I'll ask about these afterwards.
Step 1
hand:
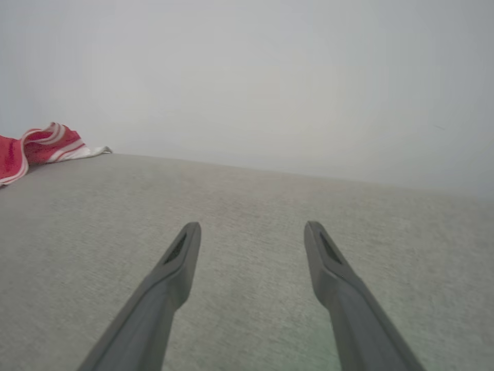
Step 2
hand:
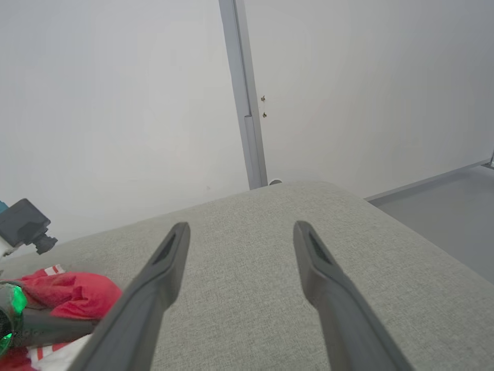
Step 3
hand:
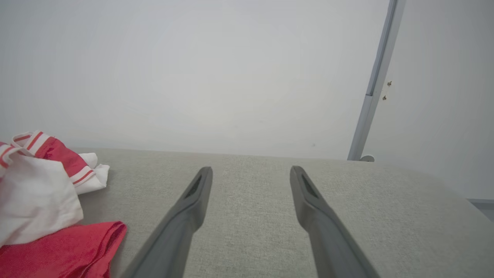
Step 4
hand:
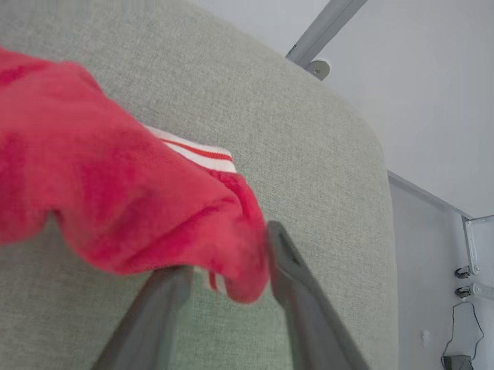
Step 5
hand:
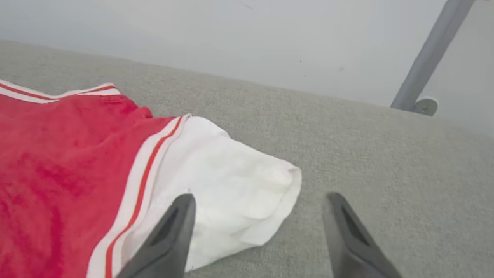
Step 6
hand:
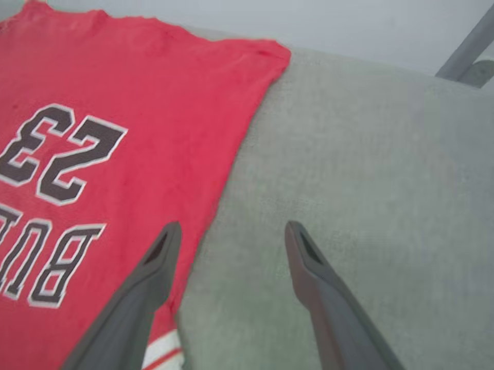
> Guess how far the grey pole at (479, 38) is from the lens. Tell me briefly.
About 0.374 m.
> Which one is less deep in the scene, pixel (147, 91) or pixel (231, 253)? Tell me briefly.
Closer: pixel (231, 253)
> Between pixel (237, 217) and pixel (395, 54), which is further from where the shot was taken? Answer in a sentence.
It would be pixel (395, 54).
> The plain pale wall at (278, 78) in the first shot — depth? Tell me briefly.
Approximately 0.405 m.
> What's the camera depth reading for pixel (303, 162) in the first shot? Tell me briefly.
Maybe 0.467 m.
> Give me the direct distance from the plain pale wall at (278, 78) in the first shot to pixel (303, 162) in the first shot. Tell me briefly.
Best guess: 0.151 m.
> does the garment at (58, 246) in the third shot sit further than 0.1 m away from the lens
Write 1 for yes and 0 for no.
1
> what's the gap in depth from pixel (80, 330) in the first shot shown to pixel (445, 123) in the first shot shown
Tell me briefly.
0.179 m farther.
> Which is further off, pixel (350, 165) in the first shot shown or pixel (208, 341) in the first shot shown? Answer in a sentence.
Pixel (350, 165) in the first shot shown is farther.
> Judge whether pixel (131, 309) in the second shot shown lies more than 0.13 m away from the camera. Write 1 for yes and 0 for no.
0
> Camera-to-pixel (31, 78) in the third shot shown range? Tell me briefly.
Around 0.519 m.
